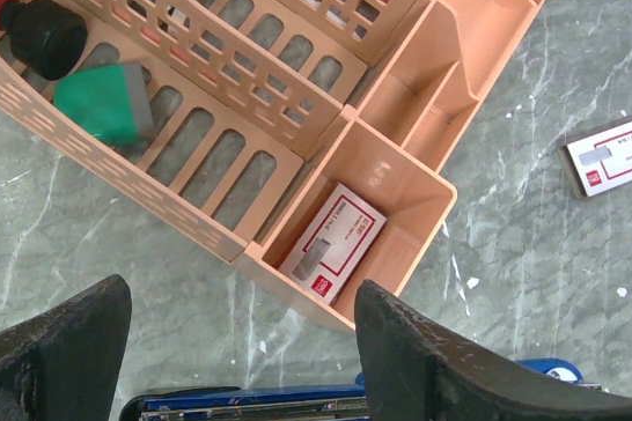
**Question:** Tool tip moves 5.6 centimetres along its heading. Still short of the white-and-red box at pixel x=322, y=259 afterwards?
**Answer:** Yes

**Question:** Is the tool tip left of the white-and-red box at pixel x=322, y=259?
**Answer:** Yes

